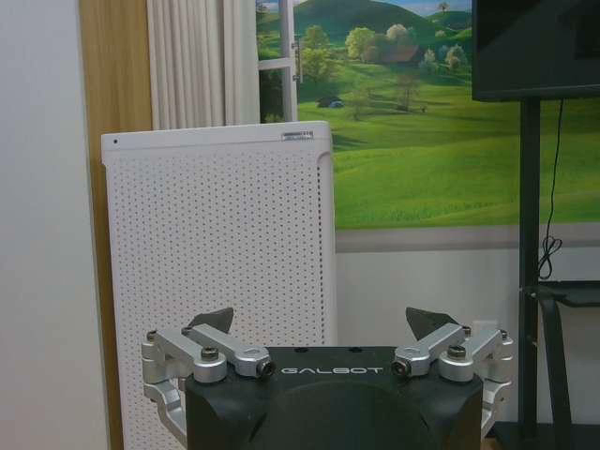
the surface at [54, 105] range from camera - 93.4 centimetres
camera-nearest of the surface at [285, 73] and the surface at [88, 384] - the surface at [88, 384]
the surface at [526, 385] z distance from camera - 117.9 centimetres
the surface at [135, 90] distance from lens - 116.2 centimetres
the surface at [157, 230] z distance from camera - 90.2 centimetres
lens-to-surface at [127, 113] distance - 111.9 centimetres
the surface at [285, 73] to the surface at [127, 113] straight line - 56.9 centimetres
